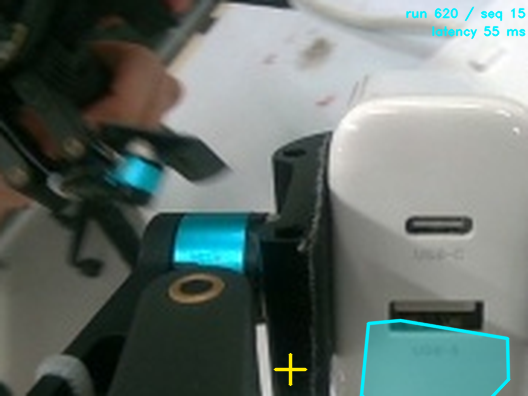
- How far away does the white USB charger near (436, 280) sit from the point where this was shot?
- Along the camera's viewing axis, the white USB charger near (436, 280) is 97 millimetres out.
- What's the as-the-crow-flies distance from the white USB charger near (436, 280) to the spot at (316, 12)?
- The straight-line distance between the white USB charger near (436, 280) and the spot at (316, 12) is 386 millimetres.
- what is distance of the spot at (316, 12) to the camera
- Measured from the camera, the spot at (316, 12) is 455 millimetres away.
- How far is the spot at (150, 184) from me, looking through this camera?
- The z-distance from the camera to the spot at (150, 184) is 226 millimetres.
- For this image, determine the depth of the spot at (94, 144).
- Seen from the camera, the spot at (94, 144) lies at a depth of 229 millimetres.
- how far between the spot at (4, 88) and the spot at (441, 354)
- The spot at (4, 88) and the spot at (441, 354) are 210 millimetres apart.
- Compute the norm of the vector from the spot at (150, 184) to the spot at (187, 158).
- The distance from the spot at (150, 184) to the spot at (187, 158) is 18 millimetres.
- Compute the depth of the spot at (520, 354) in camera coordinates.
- The z-distance from the camera to the spot at (520, 354) is 98 millimetres.
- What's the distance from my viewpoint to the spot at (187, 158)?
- The distance between the lens and the spot at (187, 158) is 218 millimetres.
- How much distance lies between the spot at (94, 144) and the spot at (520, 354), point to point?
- Measured in 3D, the distance from the spot at (94, 144) to the spot at (520, 354) is 169 millimetres.
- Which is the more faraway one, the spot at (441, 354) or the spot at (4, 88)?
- Depth comparison of the spot at (441, 354) and the spot at (4, 88): the farther is the spot at (4, 88).
